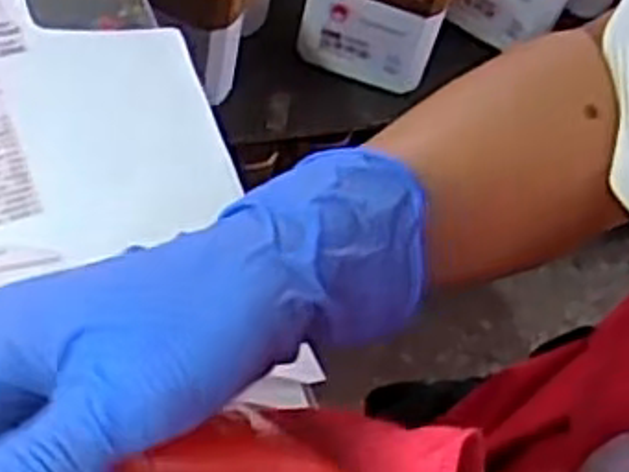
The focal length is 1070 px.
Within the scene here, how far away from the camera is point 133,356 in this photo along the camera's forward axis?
0.252m

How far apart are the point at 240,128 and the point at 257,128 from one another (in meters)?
0.014

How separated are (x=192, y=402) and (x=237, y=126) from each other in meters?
0.652

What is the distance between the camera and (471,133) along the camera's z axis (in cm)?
36.7

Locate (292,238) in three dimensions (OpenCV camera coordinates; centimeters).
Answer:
(-0.6, 0.1, 28.8)

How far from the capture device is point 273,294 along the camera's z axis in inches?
10.86

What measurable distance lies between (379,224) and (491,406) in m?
0.271

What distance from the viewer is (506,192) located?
368 millimetres

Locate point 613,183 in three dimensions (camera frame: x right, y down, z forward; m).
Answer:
(0.102, -0.018, 0.378)

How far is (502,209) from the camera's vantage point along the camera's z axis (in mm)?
369

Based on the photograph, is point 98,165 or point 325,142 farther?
point 325,142

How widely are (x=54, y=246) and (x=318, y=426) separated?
0.495 feet

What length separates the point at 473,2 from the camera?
0.979 m

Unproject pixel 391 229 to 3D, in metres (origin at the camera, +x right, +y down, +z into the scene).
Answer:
(0.022, -0.002, 0.316)

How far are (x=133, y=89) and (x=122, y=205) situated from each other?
0.193 feet

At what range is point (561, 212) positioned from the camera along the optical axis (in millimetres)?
379

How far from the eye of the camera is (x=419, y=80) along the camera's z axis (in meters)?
0.922

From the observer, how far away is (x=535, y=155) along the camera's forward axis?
37.3 cm

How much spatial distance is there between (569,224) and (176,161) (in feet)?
0.546
